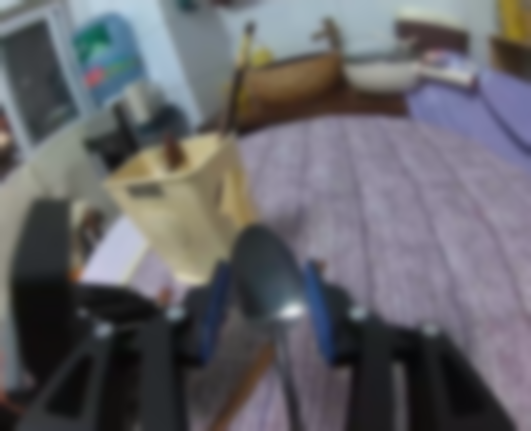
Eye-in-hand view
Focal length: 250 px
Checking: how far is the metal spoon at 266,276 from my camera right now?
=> ~11.6 cm
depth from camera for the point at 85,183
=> ~97.6 cm
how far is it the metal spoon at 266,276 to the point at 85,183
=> ~123.7 cm
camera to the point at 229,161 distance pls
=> ~19.6 cm
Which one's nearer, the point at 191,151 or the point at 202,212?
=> the point at 202,212
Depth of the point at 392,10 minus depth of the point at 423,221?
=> ~42.6 cm
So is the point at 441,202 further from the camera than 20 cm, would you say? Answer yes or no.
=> yes
